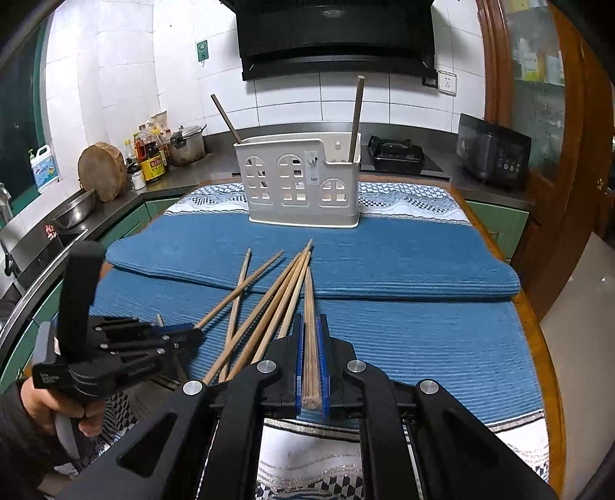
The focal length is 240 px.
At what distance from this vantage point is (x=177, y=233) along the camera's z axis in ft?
1.342

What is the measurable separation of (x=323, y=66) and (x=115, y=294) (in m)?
1.110

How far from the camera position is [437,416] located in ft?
0.167

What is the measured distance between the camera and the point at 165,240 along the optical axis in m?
0.390

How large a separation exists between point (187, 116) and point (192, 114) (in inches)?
1.58

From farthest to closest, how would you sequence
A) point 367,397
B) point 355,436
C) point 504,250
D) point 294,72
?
point 294,72, point 504,250, point 355,436, point 367,397

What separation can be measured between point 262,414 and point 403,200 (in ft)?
1.464

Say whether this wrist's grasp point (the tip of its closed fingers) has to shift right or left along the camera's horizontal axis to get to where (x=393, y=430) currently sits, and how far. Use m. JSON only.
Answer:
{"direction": "right", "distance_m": 0.022}

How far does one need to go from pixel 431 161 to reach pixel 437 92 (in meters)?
0.434

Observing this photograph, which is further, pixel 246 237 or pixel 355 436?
pixel 246 237

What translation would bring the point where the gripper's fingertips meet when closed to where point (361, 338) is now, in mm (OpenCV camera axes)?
(54, 39, 93)

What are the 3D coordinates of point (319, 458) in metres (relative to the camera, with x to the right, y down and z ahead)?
(0.010, 0.150, 0.134)

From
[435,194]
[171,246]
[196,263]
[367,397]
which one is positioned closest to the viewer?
[367,397]

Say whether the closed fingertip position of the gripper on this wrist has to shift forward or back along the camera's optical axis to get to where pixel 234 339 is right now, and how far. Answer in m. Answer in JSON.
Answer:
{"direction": "forward", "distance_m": 0.085}

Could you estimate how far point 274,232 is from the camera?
378mm

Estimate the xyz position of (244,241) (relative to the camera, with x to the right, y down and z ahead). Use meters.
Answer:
(-0.097, -0.032, 0.363)

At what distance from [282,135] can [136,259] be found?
33.0cm

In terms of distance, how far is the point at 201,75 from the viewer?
89.2 centimetres

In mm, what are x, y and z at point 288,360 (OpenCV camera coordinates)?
(-7, 38, 86)

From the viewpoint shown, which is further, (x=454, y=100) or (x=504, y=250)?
(x=454, y=100)

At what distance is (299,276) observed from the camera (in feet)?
0.925

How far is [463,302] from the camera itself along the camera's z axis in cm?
23.8

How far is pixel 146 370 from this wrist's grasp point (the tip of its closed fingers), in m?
0.125

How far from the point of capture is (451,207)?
40.3 centimetres

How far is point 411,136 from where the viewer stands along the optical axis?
3.084ft

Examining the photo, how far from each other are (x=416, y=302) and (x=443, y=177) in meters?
0.600

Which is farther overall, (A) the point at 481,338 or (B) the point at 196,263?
(B) the point at 196,263
